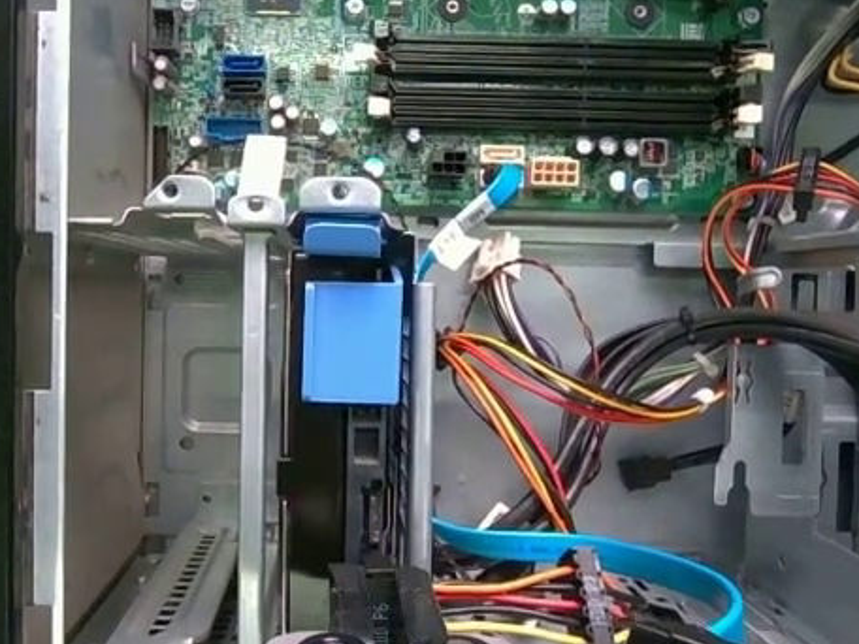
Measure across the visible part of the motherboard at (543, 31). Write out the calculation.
Physical size: about 24.1 cm
Opposite edges: (154, 26), (760, 34)
Apparent size = sqrt((760 - 154)^2 + (34 - 26)^2) = 606 px
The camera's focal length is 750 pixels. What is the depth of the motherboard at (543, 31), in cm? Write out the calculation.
Distance from the camera = focal length * physical size / apparent size = 750 * 24.1 / 606 = 29.8 cm
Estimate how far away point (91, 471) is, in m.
0.24
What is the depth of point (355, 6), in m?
0.29
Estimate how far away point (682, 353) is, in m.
0.30
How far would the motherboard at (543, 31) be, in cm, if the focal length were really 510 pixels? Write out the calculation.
Distance from the camera = focal length * physical size / apparent size = 510 * 24.1 / 606 = 20.3 cm
